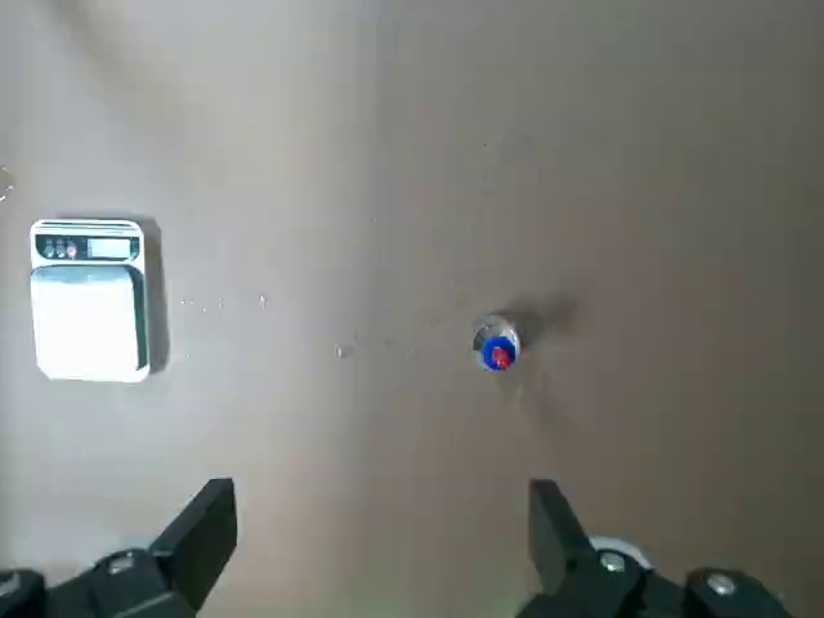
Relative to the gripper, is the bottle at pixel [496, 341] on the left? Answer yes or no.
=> No
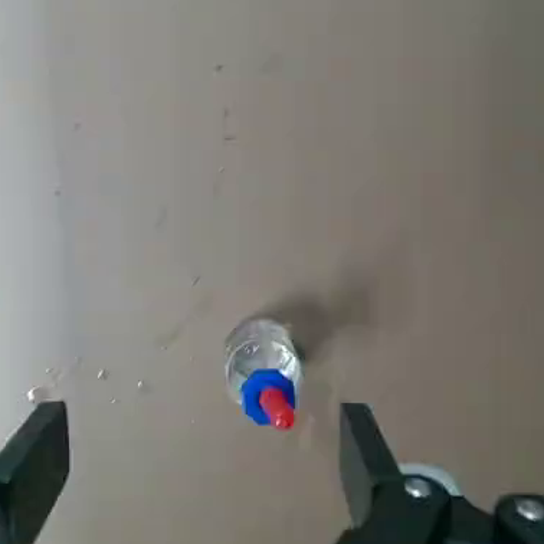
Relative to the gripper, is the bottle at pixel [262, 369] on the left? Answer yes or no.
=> No
